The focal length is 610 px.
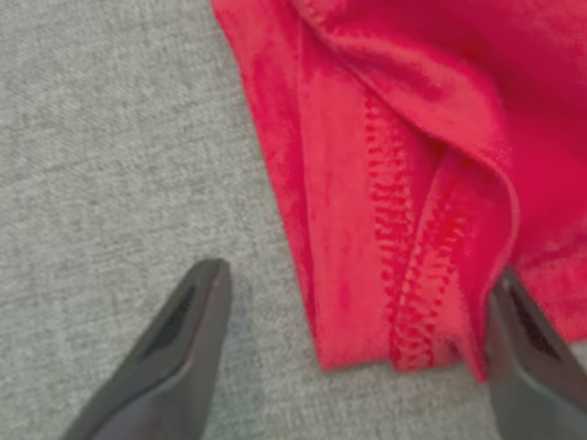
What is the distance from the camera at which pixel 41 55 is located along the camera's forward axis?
134mm

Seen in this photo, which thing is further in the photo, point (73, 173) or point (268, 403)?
point (73, 173)

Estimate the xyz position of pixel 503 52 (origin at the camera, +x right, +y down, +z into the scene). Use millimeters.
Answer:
(34, -27, 95)

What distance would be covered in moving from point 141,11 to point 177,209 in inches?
1.89

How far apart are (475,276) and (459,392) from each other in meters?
0.019

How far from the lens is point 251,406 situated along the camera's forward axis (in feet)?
0.327

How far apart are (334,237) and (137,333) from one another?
0.039 metres

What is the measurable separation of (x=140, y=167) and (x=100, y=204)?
0.010m

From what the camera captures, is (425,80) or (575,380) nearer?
(575,380)

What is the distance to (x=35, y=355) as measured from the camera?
0.109m

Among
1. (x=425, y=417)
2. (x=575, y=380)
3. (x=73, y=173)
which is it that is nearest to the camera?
(x=575, y=380)

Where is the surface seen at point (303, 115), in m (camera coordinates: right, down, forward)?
(0.002, -0.019, 0.109)

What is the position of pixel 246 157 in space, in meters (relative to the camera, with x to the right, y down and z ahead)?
(-0.009, -0.012, 0.116)

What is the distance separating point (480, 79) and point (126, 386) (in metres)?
0.072

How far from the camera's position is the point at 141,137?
12.1cm

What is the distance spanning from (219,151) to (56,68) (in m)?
0.043

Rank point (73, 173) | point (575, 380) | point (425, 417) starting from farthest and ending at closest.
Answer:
point (73, 173)
point (425, 417)
point (575, 380)

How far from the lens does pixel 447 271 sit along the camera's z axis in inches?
3.81

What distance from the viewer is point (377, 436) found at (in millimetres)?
95

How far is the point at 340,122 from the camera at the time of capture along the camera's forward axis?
4.19 inches

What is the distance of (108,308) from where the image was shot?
110mm

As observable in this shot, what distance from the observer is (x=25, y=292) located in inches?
4.49
